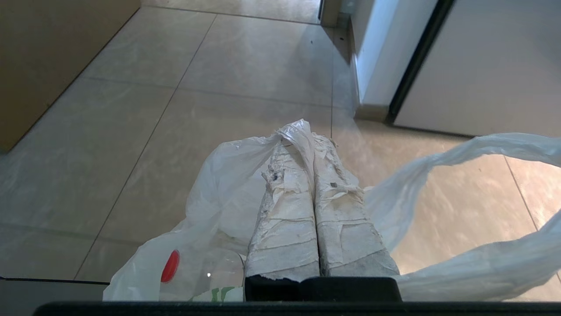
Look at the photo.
How far back from the lens is the point at (292, 97)? Give it in centimeters. Answer in JSON.
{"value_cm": 111.3}

Given the point at (392, 61) and the point at (325, 65), return the one farther from the camera. Answer in JSON.
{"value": "point at (325, 65)"}

Which is nearer to the camera, would you say: the point at (385, 77) or the point at (227, 101)? Answer in JSON.
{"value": "point at (385, 77)"}

is the camera less than 170 cm away from the point at (277, 61)
Answer in JSON.
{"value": true}

Tell me the distance between the camera and the point at (430, 193). Give it in centimeters. Answer in JSON.
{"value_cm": 87.6}

how far is the point at (227, 101) from the point at (277, 61) in real life
Give it in centimeters. Answer in JSON.
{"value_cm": 33.2}

The point at (292, 97) from the point at (385, 77), distance? Give it in centimeters. Answer in JSON.
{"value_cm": 35.5}

